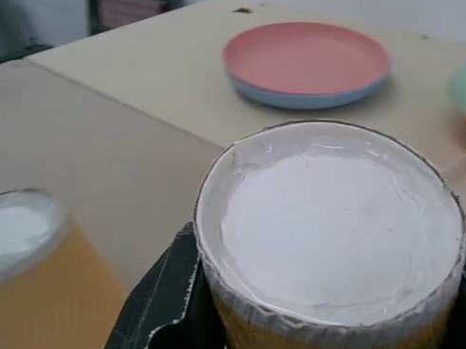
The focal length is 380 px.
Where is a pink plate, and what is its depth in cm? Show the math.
Position in the image: (330, 59)
Endpoints: (224, 58), (388, 58)
Apparent size = 388 - 224 = 164 px
Real size ≈ 19.3 cm
Distance = focal length · real size / apparent size = 380 · 19.3 / 164 = 44.7 cm
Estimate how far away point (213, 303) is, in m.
0.07
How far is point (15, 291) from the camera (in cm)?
15.0
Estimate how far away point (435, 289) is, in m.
0.06
